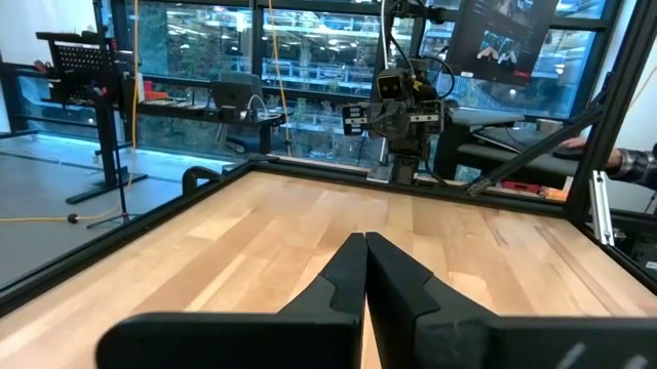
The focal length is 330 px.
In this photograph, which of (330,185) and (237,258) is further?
(330,185)

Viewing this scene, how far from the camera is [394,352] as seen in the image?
72 mm

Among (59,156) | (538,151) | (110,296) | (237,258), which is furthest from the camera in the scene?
(59,156)

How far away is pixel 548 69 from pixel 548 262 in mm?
3196

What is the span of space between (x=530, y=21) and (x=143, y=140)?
12.479 feet

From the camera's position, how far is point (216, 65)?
3449 millimetres

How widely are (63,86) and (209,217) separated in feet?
8.44

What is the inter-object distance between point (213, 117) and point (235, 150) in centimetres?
96.3

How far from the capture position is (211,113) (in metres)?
2.04

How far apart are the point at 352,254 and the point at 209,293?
0.33 metres

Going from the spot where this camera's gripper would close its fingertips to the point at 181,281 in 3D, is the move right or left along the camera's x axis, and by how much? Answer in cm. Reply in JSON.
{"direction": "left", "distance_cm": 18.4}

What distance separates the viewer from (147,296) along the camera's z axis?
0.35 meters

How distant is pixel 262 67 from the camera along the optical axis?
338.8 cm

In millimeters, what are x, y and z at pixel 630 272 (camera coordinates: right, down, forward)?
(468, 132, 514)

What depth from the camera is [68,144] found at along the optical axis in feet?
12.41

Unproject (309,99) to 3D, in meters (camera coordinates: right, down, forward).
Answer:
(-0.226, -0.907, 3.425)

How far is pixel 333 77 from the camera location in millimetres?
3327

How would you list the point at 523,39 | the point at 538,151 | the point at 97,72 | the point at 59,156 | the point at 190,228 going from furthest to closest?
the point at 59,156 > the point at 97,72 > the point at 523,39 > the point at 538,151 > the point at 190,228

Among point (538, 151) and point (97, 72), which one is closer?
point (538, 151)

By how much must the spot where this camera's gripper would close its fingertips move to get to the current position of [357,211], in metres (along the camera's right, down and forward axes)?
(0.040, 0.026, 0.523)

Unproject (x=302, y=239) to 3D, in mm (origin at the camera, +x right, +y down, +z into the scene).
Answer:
(-44, 79, 507)

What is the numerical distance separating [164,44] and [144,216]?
143.22 inches

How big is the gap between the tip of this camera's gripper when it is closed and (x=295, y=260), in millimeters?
353

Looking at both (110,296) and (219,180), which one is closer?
(110,296)

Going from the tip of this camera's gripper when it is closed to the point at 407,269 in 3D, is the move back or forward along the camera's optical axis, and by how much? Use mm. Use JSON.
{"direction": "back", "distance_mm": 33}

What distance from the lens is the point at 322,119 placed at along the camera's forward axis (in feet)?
11.31

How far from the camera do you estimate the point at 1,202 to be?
2.36 metres
